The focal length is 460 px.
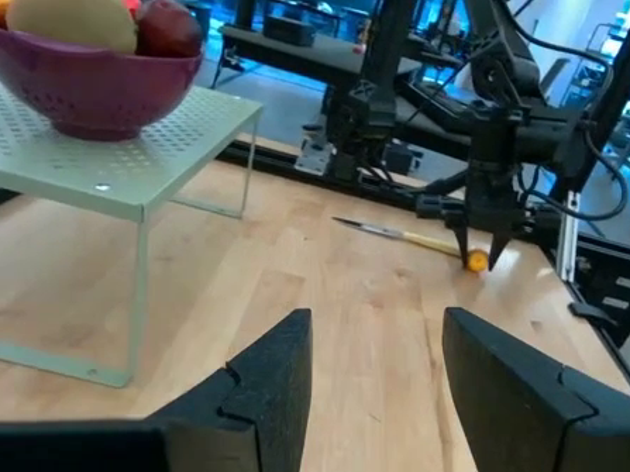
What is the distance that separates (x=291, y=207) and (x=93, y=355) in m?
0.38

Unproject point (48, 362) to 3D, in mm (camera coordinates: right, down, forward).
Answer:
(-200, 96, 347)

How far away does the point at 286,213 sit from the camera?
662mm

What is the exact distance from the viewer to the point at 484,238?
74.4 centimetres

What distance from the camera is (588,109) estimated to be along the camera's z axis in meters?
0.54

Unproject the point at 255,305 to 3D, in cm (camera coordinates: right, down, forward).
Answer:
(-5.9, 7.0, 46.4)

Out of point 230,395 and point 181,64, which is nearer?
point 230,395

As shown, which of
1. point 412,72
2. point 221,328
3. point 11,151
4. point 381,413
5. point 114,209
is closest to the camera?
point 114,209

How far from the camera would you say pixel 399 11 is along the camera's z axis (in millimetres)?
655

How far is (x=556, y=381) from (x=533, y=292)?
0.61m

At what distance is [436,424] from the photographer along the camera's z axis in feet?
1.23

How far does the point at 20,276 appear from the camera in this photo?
0.42 metres

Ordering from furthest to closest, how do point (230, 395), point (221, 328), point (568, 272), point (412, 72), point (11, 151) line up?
point (412, 72), point (568, 272), point (221, 328), point (11, 151), point (230, 395)

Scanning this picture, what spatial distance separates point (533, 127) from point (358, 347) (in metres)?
0.31

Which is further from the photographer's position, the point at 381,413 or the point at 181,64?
the point at 381,413

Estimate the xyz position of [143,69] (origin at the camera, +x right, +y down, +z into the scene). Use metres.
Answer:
(-0.111, -0.107, 0.299)

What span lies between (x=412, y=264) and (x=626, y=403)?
1.835 feet

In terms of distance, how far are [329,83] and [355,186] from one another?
1.609 ft

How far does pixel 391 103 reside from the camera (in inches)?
28.49

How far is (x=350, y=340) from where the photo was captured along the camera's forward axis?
0.45m

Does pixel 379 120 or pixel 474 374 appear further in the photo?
pixel 379 120

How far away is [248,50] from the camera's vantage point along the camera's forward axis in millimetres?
1216

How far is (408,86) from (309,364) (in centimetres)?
130.9
